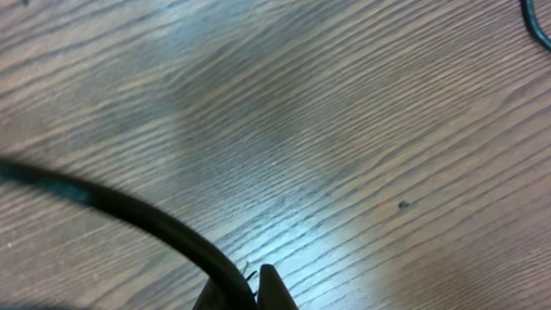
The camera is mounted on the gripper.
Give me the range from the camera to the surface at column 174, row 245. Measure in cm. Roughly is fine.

About 21 centimeters

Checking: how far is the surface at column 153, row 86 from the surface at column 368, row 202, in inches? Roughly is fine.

About 6 inches

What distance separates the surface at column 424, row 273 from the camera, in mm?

About 243 millimeters

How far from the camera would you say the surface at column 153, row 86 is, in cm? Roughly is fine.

About 18 centimeters

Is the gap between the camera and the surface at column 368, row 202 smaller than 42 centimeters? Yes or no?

Yes

